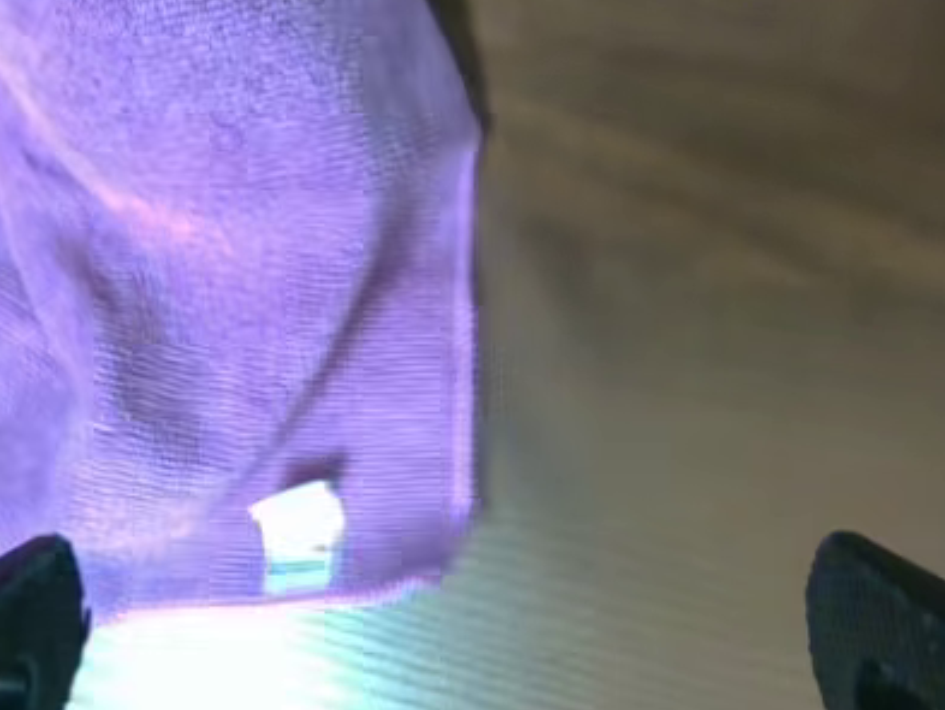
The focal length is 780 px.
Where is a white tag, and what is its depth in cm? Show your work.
Location: (299, 518)
Edge pixels: (291, 488), (312, 590)
Span in the image = √((312 - 291)² + (590 - 488)²) = 104 px
Physical span ≈ 2.9 cm
Depth = focal length · physical span / span in the image = 780 · 2.9 / 104 = 21.8 cm
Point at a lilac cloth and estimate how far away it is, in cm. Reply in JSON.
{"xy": [73, 234], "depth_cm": 20.5}
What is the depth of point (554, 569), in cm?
21.4
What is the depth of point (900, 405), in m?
0.20
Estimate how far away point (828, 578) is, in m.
0.09
